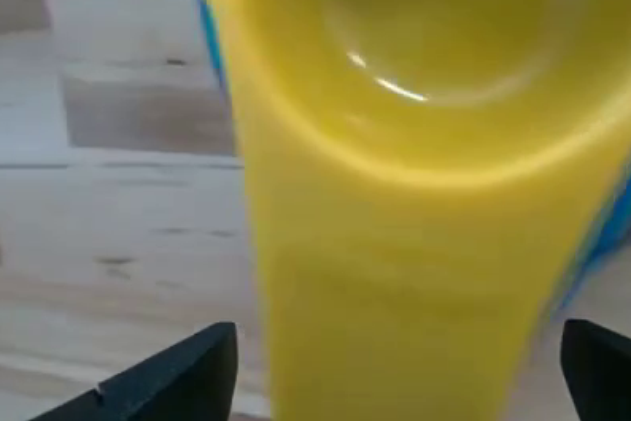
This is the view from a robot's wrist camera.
Operator: Looking at the wrist feed, should the fingers be moved up or down to point at the small yellow plastic measuring cup?
Robot: Up.
Operator: Please report the distance between the lens and the small yellow plastic measuring cup. (Unit: inches)
Robot: 2.7 inches.
Operator: how much left or right till im lined up with the small yellow plastic measuring cup
(Unit: inches)
Robot: Right: 0.1 inches.
